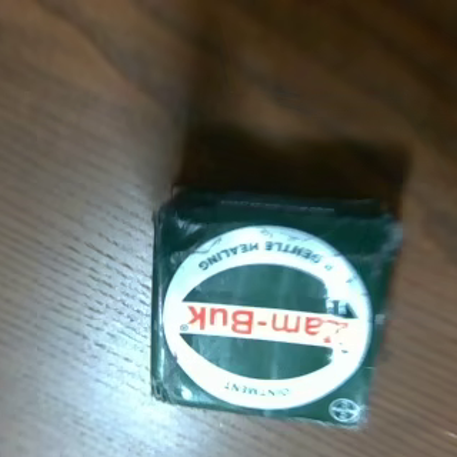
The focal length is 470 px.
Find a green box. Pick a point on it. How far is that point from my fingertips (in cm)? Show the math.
Where the fingertips would meet: pixel (214, 425), depth ~ 9.5 cm
Green box: pixel (272, 263), depth ~ 12.1 cm
Forward = object depth - fingertip depth = 12.1 - 9.5 = 2.6 cm
Right of the fingertips ~ 1.5 cm
Down from the fingertips ~ -3.3 cm
Total distance = sqrt(forward**2 + right**2 + down**2) = sqrt(2.6**2 + 1.5**2 + (-3.3)**2) = 4.5 cm
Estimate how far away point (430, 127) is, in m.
0.13
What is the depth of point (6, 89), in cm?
14.1
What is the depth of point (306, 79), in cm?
12.9
